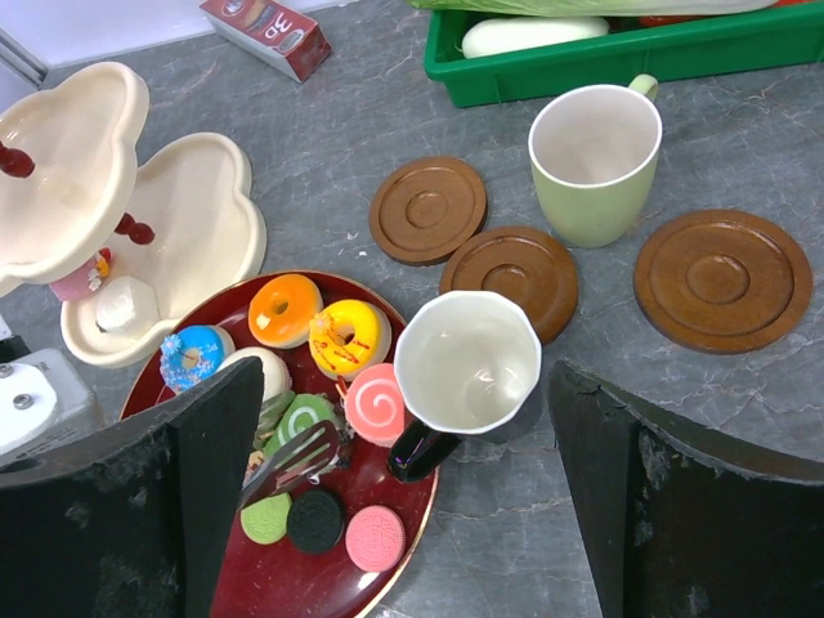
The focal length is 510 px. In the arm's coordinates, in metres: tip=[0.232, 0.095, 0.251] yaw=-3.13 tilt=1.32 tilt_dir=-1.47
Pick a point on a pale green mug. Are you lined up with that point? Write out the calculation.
Pale green mug: pixel (596, 138)
Spot straight below the gripper: (512, 466)
Offset right in the image ≈ 0.091 m
Offset up in the image ≈ 0.219 m
Image right, in the arm's axes = (cos(yaw), sin(yaw)) = (cos(-3.13), sin(-3.13)) = (-1.000, -0.012)
Image up, in the arm's axes = (-sin(yaw), cos(yaw)) = (0.012, -1.000)
Move = offset right × image right + offset up × image up = 0.091 × (-1.000, -0.012) + 0.219 × (0.012, -1.000) = (-0.088, -0.220) m
New position = tip + move = (0.232, 0.095) + (-0.088, -0.220) = (0.144, -0.125) m
Length of the move = √((-0.088)² + (-0.220)²) = 0.237 m
Lined up (within 0.02 m)? 0.237 ≥ 0.02, so no
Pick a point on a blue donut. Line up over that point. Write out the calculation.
Blue donut: pixel (193, 354)
Spot straight below the gripper: (512, 466)
Offset right in the image ≈ -0.266 m
Offset up in the image ≈ 0.104 m
Image right, in the arm's axes = (cos(yaw), sin(yaw)) = (cos(-3.13), sin(-3.13)) = (-1.000, -0.012)
Image up, in the arm's axes = (-sin(yaw), cos(yaw)) = (0.012, -1.000)
Move = offset right × image right + offset up × image up = -0.266 × (-1.000, -0.012) + 0.104 × (0.012, -1.000) = (0.267, -0.101) m
New position = tip + move = (0.232, 0.095) + (0.267, -0.101) = (0.499, -0.006) m
Length of the move = √(0.267² + (-0.101)²) = 0.285 m
Lined up before the move (within 0.02 m)? 0.285 ≥ 0.02, so no
